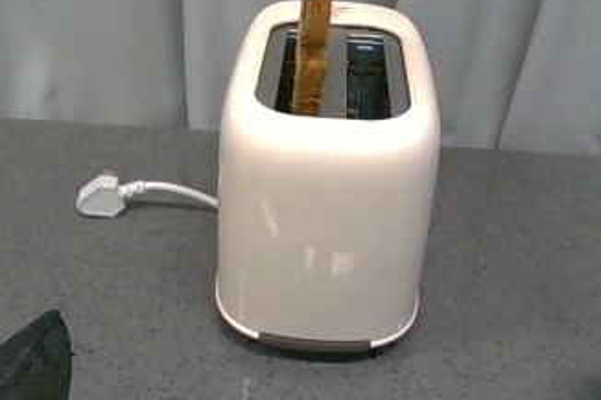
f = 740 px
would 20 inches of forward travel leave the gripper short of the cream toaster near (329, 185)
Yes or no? no
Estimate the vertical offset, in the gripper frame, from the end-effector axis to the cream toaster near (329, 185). down by 4.9 inches
